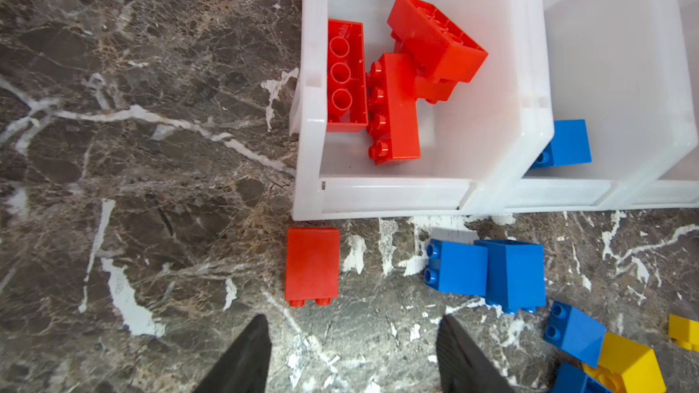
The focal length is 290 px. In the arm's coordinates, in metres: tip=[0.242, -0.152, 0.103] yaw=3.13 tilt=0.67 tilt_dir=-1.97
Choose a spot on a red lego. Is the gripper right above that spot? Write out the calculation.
Red lego: at (312, 273)
Spot straight below the gripper: (307, 279)
Error right in the image: about 0.002 m
Error up in the image: about 0.004 m
Image right, in the arm's axes = (cos(yaw), sin(yaw)) = (cos(3.13), sin(3.13)) = (-1.000, 0.012)
Image up, in the arm's axes = (-sin(yaw), cos(yaw)) = (-0.012, -1.000)
Move = error right * image right + error up * image up = 0.002 * (-1.000, 0.012) + 0.004 * (-0.012, -1.000) = (-0.002, -0.004) m
New position = tip + move = (0.242, -0.152) + (-0.002, -0.004) = (0.240, -0.156) m
Distance to move = sqrt((-0.002)^2 + (-0.004)^2) = 0.004 m
Lined up (within 0.02 m)? 0.004 < 0.02, so yes
